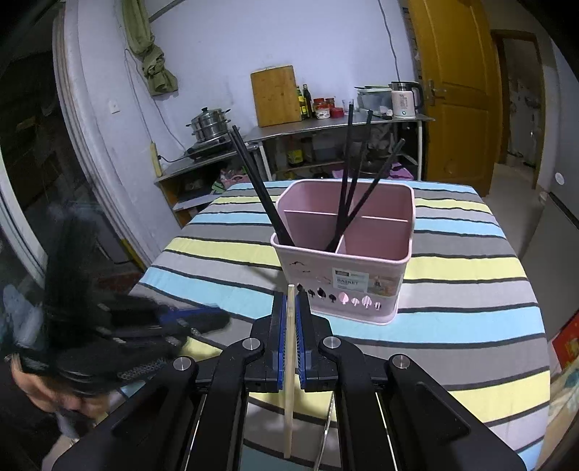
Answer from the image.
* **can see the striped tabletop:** yes
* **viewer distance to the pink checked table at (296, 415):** not found
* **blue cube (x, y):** can't see any blue cube
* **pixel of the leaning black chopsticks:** (343, 196)
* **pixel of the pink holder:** (362, 268)
